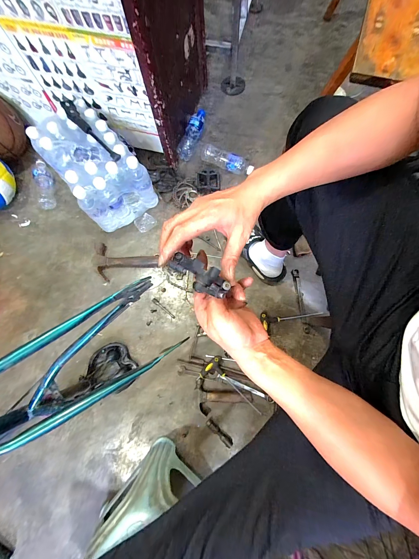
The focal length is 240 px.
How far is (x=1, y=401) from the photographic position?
76.6 cm

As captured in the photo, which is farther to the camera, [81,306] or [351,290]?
[81,306]

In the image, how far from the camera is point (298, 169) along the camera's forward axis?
31.8 cm

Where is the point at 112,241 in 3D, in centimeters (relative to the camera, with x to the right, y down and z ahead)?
(-36.1, -14.1, 87.8)

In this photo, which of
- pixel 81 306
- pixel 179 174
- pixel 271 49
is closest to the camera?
pixel 81 306

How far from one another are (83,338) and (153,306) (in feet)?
1.203

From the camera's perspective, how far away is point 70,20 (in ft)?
1.908

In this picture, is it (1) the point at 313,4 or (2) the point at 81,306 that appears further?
(1) the point at 313,4

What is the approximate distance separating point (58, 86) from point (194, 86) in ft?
1.590

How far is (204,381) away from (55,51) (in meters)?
1.052

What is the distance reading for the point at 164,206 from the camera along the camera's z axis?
2.995 feet

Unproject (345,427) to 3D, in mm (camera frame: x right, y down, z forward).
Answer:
(161, 176, 280)

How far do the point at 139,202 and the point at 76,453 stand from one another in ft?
2.744

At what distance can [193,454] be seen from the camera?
2.312ft

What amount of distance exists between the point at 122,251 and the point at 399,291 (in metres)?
0.819

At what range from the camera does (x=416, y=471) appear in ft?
0.807

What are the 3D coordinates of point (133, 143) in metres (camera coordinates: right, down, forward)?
(-0.310, -0.555, 0.964)

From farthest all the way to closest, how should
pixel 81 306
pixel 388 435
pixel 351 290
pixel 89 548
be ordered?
pixel 81 306
pixel 89 548
pixel 351 290
pixel 388 435

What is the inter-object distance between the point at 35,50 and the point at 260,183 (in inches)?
33.75

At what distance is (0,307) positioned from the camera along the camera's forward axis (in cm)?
83.3

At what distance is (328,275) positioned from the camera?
451 millimetres

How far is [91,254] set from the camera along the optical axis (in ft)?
2.850

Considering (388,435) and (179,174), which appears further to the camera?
(179,174)
